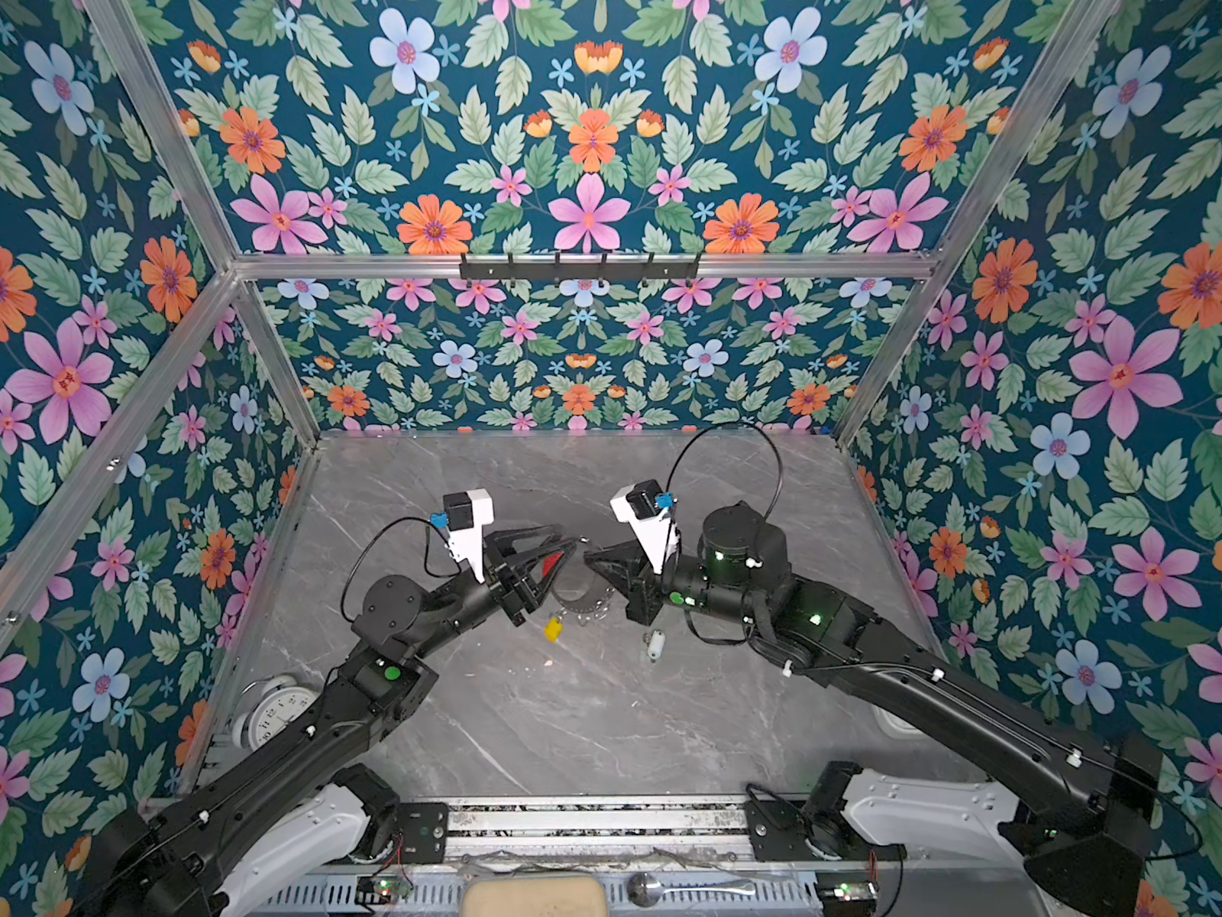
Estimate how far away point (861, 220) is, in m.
0.906
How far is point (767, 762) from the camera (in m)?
0.819
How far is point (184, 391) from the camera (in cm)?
86.7
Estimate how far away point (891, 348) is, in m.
1.067
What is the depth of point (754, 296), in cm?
101.6
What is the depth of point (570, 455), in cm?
120.4
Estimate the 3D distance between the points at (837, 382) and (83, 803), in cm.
140.5
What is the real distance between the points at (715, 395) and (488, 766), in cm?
83.7
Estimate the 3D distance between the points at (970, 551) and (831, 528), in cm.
22.2
